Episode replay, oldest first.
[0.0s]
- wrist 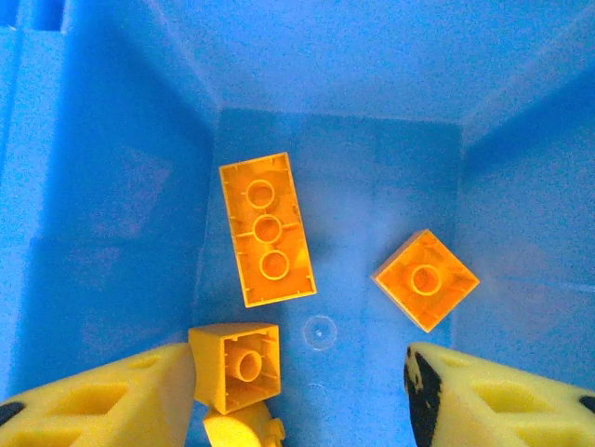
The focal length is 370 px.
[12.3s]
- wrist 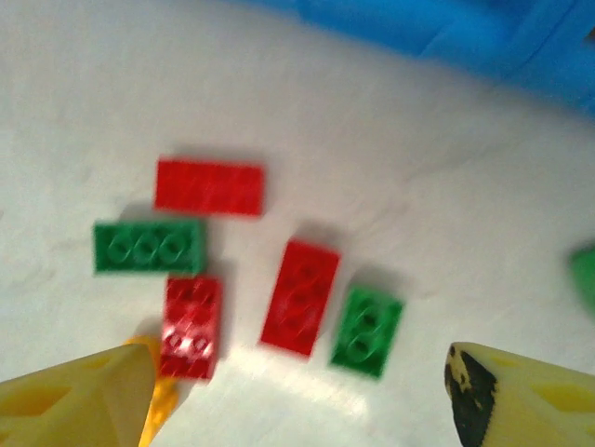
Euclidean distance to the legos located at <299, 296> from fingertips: 4.6 inches
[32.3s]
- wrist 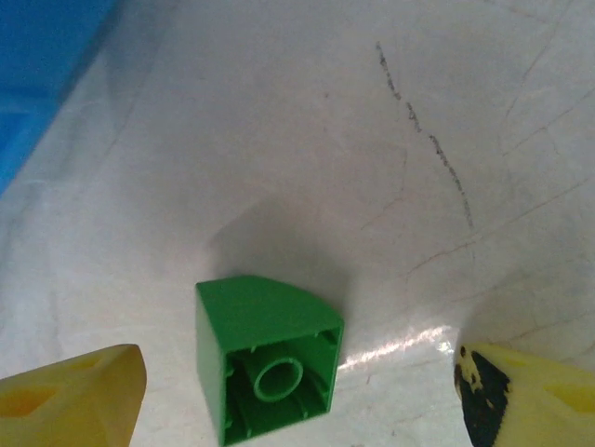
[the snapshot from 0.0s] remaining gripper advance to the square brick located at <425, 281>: 2.6 inches
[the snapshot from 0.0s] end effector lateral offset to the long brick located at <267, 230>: 0.5 inches left
